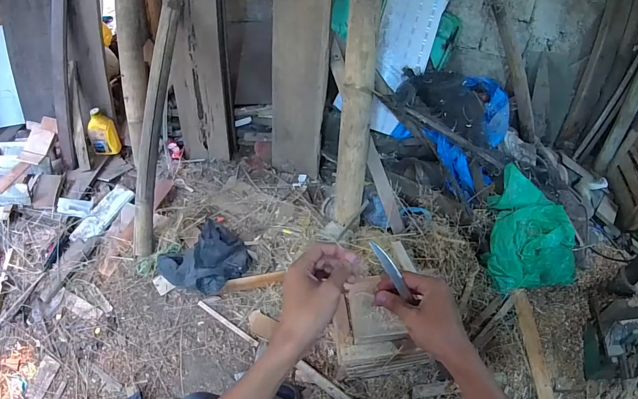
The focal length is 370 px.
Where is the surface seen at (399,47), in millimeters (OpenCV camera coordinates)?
(294, -543, 1225)

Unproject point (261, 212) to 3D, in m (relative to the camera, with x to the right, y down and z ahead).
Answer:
(-0.182, 0.043, 1.167)

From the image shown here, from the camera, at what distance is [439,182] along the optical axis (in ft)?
3.773

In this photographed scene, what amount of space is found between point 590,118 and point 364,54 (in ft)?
4.291

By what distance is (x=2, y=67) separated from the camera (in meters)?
1.183

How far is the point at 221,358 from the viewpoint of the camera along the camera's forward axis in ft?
2.759

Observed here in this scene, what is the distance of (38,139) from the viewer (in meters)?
1.078

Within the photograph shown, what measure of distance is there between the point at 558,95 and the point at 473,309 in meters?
1.086

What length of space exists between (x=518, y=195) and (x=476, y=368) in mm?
809

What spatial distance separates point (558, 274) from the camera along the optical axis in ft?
2.990

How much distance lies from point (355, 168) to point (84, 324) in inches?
34.97

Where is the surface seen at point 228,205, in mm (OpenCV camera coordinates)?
(-295, 18, 1179)

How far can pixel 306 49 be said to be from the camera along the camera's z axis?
3.389 ft

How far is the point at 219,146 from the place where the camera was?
4.171 feet

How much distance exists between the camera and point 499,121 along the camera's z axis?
1254 millimetres

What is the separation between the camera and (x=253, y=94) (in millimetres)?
1383

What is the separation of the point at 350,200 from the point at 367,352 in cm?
45.4
